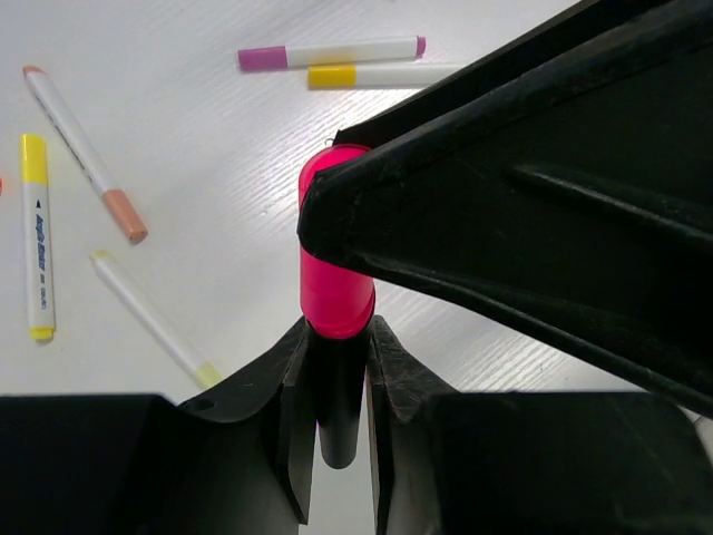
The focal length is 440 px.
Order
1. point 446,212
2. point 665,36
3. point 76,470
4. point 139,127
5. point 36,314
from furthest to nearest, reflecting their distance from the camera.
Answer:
1. point 139,127
2. point 36,314
3. point 446,212
4. point 665,36
5. point 76,470

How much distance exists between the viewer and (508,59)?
87 mm

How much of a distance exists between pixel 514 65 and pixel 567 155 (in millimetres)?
29

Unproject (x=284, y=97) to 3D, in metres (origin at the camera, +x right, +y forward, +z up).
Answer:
(-0.049, 0.281, 0.114)

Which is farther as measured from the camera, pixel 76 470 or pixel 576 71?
pixel 576 71

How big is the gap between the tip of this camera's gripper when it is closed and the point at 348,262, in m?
0.064

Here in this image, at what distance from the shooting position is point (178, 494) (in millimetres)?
33

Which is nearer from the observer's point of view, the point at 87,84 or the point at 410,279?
the point at 410,279

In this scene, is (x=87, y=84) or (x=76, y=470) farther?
(x=87, y=84)

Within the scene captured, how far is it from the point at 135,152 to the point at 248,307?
120 millimetres

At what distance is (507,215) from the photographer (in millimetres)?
77

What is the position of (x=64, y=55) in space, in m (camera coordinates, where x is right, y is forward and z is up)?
(-0.185, 0.270, 0.137)

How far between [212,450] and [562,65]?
0.070 m

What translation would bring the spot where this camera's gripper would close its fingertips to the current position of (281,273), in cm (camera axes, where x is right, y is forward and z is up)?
(-4.3, 12.1, 1.6)

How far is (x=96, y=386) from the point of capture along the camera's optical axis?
0.254 m

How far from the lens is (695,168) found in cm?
6.6

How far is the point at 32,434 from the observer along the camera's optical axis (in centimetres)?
3.2

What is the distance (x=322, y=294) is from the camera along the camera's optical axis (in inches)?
4.32

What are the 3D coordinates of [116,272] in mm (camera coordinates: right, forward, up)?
(-145, 257, 1)

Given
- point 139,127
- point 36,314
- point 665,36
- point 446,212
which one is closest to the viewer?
point 665,36

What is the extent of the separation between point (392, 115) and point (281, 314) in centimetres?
19.1

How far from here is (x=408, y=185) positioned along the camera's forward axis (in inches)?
3.10

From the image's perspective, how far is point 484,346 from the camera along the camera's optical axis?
278mm

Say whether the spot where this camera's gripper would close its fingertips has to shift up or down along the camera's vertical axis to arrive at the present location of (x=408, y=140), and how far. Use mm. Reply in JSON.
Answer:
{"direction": "up", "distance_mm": 39}

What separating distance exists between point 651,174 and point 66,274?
29.2 cm

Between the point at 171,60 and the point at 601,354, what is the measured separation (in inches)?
11.74

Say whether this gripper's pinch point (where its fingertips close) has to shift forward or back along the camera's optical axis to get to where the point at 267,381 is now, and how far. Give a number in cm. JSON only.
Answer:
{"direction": "back", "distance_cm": 6.3}
